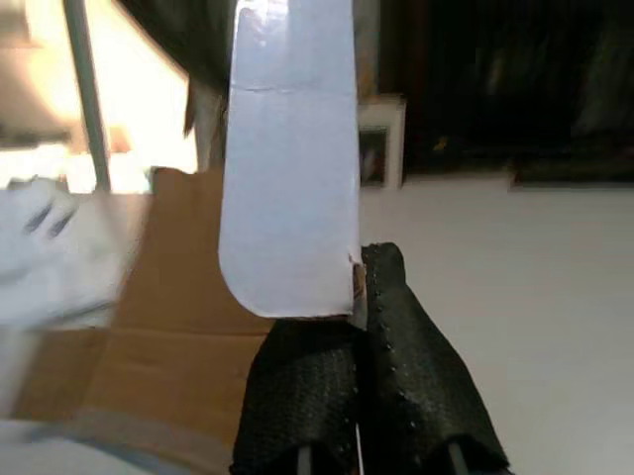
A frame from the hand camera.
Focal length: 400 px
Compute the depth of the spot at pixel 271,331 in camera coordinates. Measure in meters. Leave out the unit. 0.069
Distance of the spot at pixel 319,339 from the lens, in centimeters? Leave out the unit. 6.3
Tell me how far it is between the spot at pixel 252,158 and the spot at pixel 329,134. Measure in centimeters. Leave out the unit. 1.5
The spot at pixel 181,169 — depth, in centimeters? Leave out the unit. 19.5
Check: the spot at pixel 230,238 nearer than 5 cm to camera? No
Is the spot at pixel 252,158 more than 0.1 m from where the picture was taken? No
